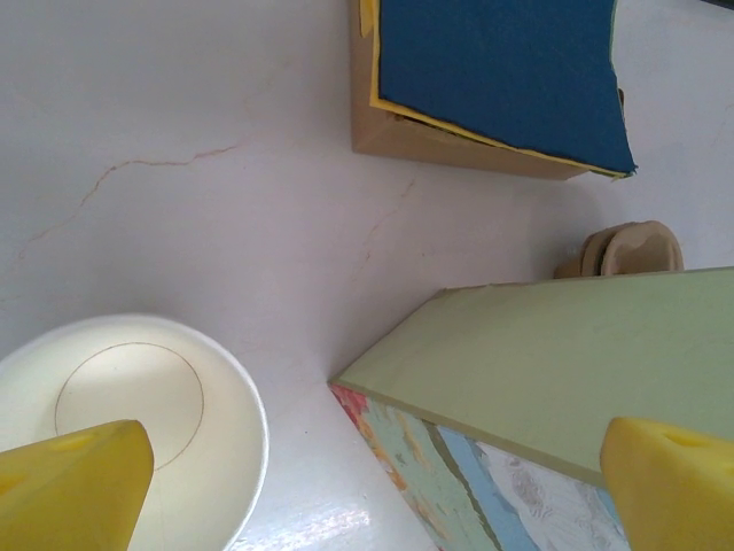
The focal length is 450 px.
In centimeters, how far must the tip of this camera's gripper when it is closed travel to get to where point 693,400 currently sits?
8.3

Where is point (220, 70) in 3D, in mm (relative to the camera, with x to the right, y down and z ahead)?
(-89, -124, 272)

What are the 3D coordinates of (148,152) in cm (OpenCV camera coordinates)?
(-12.3, -6.9, 25.1)

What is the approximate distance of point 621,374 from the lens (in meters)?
0.133

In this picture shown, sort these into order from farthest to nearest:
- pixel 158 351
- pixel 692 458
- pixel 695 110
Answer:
pixel 695 110, pixel 158 351, pixel 692 458

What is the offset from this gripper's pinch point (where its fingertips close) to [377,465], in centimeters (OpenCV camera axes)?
(0.5, 9.1, 20.3)

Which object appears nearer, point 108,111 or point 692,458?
point 692,458

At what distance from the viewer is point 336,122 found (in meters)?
0.303

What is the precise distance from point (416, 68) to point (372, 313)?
0.154m

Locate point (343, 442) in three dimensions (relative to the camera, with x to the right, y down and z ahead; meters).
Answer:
(-0.015, 0.107, 0.287)

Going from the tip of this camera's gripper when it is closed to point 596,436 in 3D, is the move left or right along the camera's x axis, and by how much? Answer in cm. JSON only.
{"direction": "right", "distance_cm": 5.9}

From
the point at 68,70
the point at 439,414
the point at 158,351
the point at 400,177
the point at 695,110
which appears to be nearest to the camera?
the point at 439,414

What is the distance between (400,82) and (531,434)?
0.195 metres

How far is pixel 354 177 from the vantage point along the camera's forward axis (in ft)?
1.004

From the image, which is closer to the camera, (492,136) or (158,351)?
(158,351)

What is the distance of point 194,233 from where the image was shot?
0.847 ft

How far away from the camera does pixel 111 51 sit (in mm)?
247

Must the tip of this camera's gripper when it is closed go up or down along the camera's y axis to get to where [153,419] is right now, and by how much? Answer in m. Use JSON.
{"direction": "down", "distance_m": 0.034}

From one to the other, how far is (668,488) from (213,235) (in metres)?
0.242

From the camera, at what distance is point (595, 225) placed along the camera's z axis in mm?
408

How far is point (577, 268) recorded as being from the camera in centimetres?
36.5

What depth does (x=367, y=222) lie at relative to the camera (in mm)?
307

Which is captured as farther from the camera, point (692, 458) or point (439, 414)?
point (439, 414)

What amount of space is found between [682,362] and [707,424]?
23 millimetres

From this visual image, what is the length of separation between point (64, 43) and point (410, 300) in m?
0.250

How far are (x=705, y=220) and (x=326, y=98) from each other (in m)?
0.442

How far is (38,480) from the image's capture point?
68 millimetres
